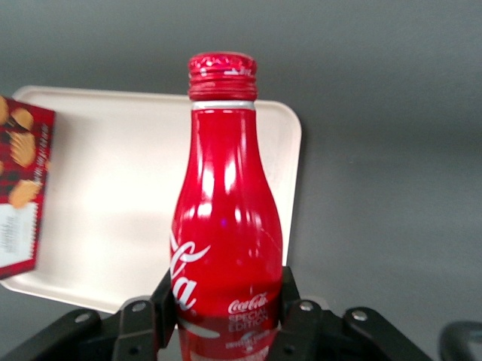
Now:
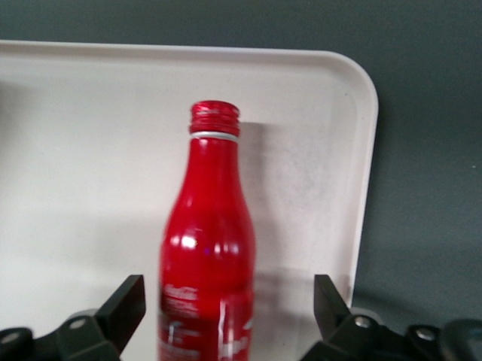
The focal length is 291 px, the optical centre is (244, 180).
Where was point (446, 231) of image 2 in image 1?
[337, 198]
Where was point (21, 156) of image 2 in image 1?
[92, 162]
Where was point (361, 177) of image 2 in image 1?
[294, 171]
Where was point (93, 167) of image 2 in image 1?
[139, 168]
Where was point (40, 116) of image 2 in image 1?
[102, 137]
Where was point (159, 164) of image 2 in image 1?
[180, 165]
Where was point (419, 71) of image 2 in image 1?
[326, 111]
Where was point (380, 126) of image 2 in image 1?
[305, 142]
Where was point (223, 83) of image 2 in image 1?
hidden
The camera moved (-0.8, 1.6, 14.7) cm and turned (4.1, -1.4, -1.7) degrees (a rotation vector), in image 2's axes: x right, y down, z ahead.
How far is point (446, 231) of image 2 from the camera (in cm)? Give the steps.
Same point in image 1: (337, 198)
Lens distortion: small
Without the rotation = (337, 198) rotated by (-4.1, 1.4, 1.7) degrees = (345, 222)
Shift in x = 345 - 446 = -101 px
Pixels from centre = 345 - 244 = 101 px
Depth = (focal length * move right - pixels from centre * move ahead) / shift = (291 * (-0.8) - 101 * 14.7) / (-101) = (-232.8 - 1484.7) / (-101) = -1717.5 / (-101) = 17.0 cm
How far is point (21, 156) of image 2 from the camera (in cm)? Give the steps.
Same point in image 1: (92, 162)
Lens distortion: small
Without the rotation = (92, 162) rotated by (-4.1, 1.4, 1.7) degrees = (102, 179)
Shift in x = 102 - 21 = 81 px
Pixels from centre = 102 - 244 = -142 px
Depth = (focal length * move right - pixels from centre * move ahead) / shift = (291 * (-0.8) - (-142) * 14.7) / 81 = (-232.8 - (-2087.4)) / 81 = 1854.6 / 81 = 22.9 cm
